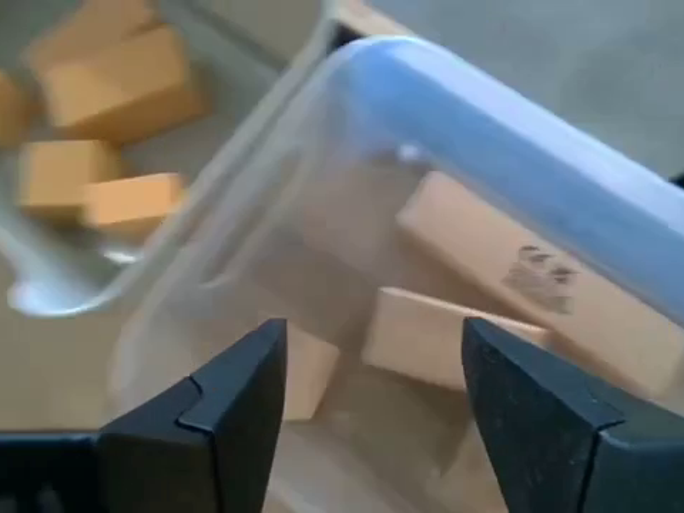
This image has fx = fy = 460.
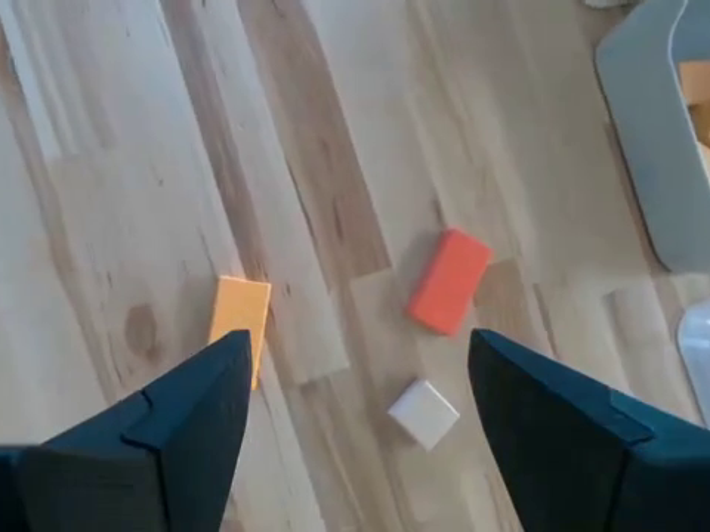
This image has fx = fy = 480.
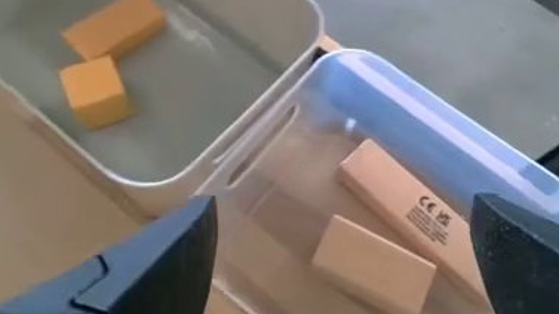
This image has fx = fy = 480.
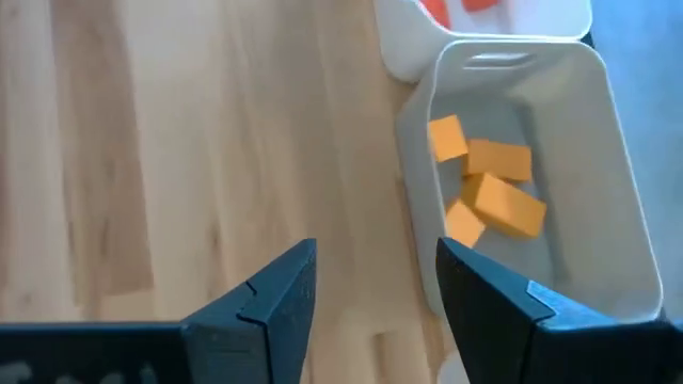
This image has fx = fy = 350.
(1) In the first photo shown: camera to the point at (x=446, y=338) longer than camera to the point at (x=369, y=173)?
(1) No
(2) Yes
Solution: 1
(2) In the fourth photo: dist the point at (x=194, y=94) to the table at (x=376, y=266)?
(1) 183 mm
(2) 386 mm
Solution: 1
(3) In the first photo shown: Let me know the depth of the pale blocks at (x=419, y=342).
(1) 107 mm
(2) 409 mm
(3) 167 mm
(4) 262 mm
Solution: 3
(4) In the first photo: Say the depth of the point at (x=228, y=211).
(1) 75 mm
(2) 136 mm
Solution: 2
